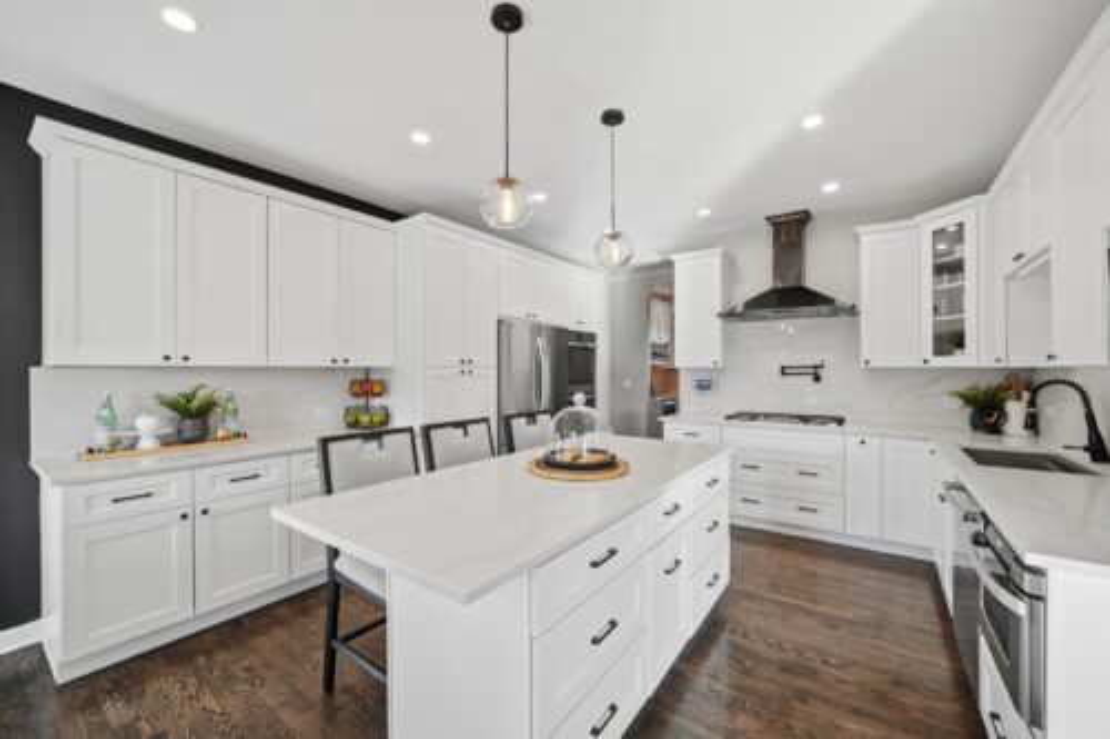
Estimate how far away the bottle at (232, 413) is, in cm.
264.5
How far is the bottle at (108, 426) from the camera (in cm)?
219.0
